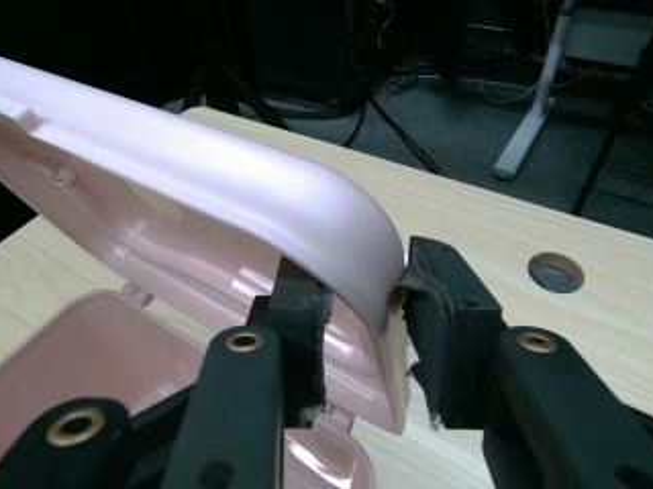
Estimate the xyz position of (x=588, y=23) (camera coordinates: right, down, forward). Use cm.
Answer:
(79.9, -67.6, 133.8)

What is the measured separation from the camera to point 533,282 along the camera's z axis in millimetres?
411

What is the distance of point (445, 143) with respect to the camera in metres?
1.594

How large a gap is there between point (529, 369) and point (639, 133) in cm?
187.2

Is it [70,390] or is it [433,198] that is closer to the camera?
[70,390]

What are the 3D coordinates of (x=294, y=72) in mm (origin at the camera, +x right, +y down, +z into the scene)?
(-119, -651, 1669)

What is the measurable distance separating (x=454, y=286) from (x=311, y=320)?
2.7cm

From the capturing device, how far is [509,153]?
1.477 metres

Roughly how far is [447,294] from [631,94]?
1199mm

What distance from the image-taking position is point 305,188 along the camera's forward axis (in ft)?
0.263

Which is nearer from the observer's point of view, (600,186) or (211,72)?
(600,186)

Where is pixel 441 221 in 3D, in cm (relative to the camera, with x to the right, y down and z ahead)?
(12.3, -2.5, 47.2)

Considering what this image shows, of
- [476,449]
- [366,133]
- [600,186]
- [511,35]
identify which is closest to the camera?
[476,449]

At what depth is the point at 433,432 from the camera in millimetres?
327

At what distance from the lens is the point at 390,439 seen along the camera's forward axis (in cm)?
32.7

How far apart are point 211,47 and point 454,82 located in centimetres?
84.1

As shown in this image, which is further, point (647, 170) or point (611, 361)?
point (647, 170)

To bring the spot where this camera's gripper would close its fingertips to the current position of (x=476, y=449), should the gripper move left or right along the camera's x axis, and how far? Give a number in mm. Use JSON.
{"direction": "right", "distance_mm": 99}

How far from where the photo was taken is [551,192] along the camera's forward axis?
1.389m

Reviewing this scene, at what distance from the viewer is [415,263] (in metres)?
0.098

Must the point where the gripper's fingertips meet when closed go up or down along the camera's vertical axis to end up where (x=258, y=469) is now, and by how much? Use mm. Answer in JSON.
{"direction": "down", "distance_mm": 18}

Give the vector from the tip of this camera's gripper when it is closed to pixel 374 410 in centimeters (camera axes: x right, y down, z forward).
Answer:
(1.2, 6.6, 8.1)

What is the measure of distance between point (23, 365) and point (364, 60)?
175.1cm

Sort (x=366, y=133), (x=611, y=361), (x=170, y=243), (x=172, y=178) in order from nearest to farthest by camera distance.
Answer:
(x=172, y=178) < (x=170, y=243) < (x=611, y=361) < (x=366, y=133)

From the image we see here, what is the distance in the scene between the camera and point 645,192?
1.355 m

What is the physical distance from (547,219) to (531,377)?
0.452 metres

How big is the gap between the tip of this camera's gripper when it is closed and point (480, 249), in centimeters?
36.0
